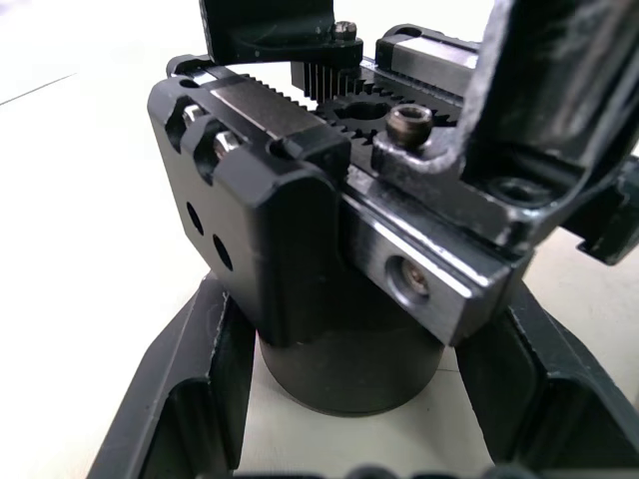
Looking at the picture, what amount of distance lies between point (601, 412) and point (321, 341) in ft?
0.144

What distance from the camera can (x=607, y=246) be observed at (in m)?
0.061

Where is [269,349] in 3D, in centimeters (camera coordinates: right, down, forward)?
(-1.1, 2.4, 8.2)

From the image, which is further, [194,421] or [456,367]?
[456,367]

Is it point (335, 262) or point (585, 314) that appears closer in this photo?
point (335, 262)

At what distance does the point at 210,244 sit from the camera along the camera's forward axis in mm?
65

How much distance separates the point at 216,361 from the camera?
60 millimetres

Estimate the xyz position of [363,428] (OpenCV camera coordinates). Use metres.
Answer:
(0.010, 0.044, 0.088)

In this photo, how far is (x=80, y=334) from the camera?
103 millimetres

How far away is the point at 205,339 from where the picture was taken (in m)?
0.062

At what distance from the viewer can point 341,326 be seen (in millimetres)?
67

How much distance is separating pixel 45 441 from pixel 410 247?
0.303 feet

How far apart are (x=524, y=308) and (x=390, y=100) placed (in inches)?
1.69

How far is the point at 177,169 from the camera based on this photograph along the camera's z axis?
2.64 inches

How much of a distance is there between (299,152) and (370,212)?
0.013 metres

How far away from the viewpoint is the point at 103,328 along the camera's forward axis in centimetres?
10.4

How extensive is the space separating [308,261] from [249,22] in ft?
0.164

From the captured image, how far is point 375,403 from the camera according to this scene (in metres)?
0.084

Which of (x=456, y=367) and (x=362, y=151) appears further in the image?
(x=456, y=367)

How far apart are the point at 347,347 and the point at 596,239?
4.5 cm

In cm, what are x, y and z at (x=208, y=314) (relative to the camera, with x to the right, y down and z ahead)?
(-1.9, 1.4, 6.6)
